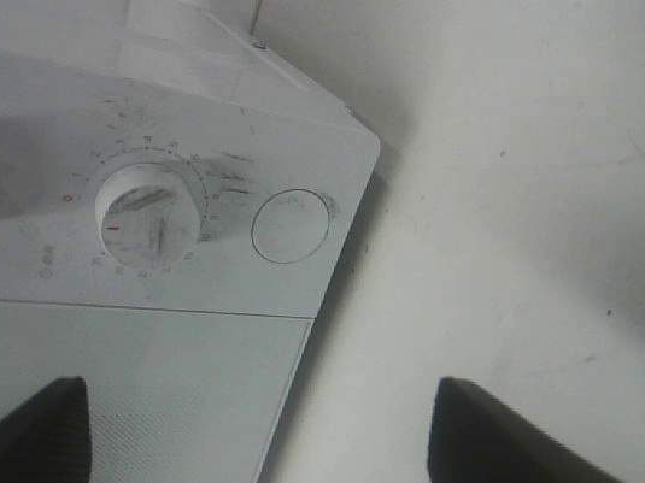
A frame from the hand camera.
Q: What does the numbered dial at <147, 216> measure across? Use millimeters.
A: 35
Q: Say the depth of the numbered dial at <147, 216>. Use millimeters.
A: 216
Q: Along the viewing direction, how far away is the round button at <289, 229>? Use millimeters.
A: 257
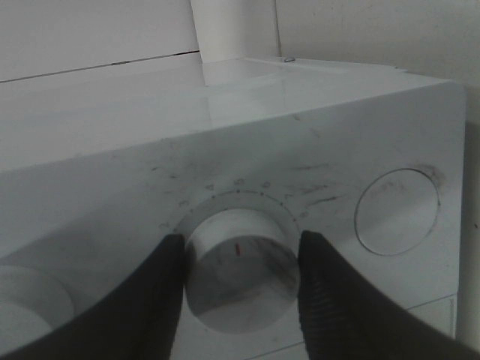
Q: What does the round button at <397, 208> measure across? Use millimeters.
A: 35
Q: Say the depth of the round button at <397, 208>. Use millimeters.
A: 142
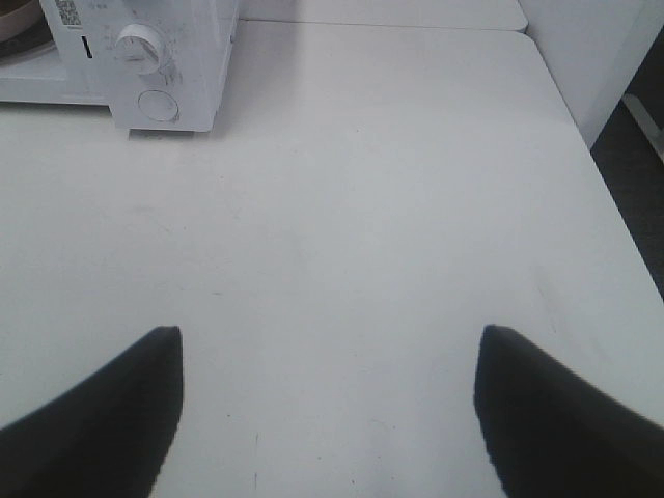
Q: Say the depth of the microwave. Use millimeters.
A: 432
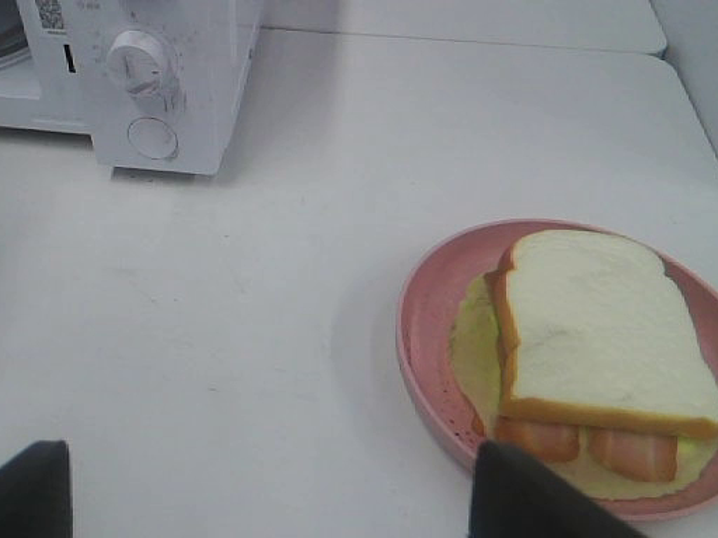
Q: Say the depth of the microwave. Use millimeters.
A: 445
